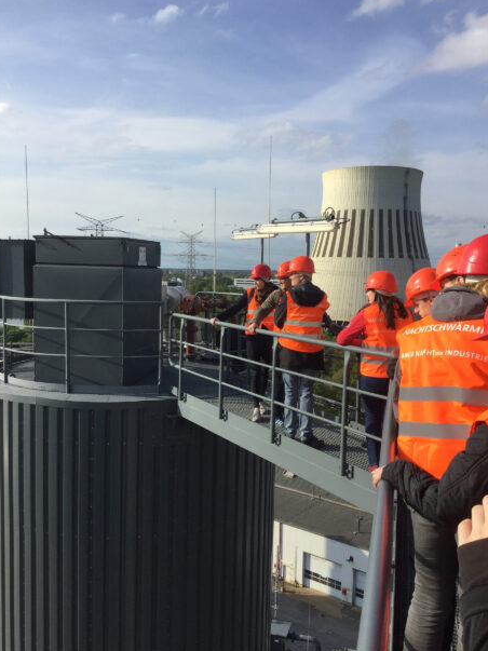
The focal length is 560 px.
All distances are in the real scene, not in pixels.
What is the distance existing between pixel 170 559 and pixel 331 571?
53.4 ft

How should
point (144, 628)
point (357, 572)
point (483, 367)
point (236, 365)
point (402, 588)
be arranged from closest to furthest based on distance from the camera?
1. point (483, 367)
2. point (402, 588)
3. point (144, 628)
4. point (236, 365)
5. point (357, 572)

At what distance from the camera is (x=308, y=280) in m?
6.28

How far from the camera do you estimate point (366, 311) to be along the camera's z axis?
5376mm

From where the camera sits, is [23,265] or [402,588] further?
[23,265]

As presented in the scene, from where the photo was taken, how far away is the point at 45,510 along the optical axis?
248 inches

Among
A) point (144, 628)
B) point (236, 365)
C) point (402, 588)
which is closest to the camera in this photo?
point (402, 588)

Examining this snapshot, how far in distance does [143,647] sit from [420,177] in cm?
3604

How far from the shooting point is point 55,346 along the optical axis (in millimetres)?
6768

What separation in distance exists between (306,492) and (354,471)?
20.5 metres

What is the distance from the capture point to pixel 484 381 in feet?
9.42

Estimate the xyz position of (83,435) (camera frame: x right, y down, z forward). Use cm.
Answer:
(-177, 122, 619)

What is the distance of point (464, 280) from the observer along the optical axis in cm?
374

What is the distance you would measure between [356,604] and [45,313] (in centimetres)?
1854

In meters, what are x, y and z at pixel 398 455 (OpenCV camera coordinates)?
(0.91, 0.76, 3.28)

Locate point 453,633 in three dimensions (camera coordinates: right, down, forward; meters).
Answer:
(1.34, 1.97, 3.56)

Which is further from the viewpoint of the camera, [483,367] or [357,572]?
[357,572]

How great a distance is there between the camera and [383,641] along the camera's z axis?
1832 millimetres

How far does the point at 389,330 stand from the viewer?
5.36m

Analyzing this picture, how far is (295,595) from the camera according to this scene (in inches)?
836

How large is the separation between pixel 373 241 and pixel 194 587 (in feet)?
112

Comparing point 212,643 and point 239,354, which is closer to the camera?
point 212,643

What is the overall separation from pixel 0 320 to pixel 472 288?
5809mm
